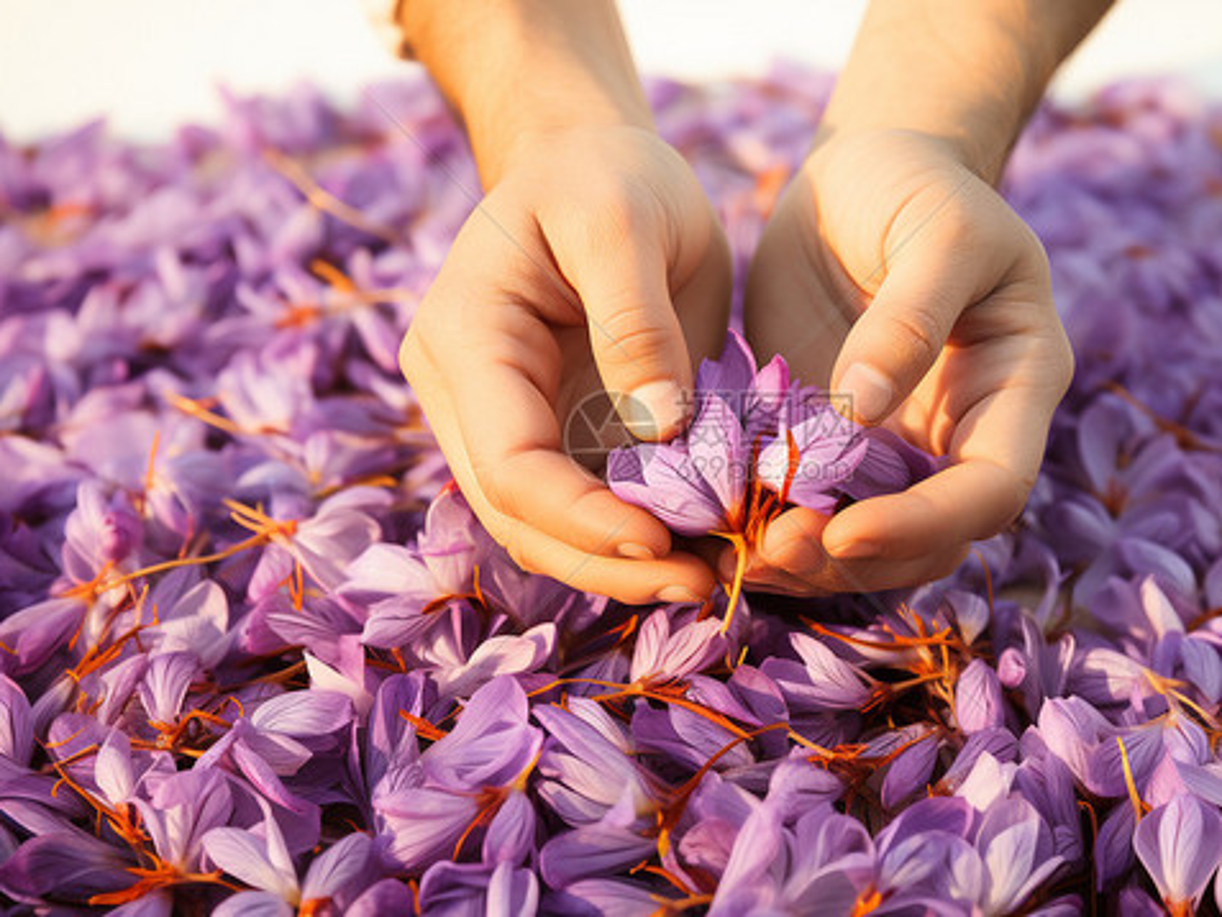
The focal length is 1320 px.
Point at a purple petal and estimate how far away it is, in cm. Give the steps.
Location: (1182, 849)
Endpoints: (1174, 905), (1184, 795)
Size in the image = sqrt((1184 - 1174)^2 + (905 - 795)^2) = 110 px
Real size ≈ 2.7 cm
Depth = focal length * real size / size in the image = 1320 * 2.7 / 110 = 32.4 cm
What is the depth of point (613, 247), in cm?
36.1
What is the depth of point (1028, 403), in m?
0.372
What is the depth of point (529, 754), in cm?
33.4
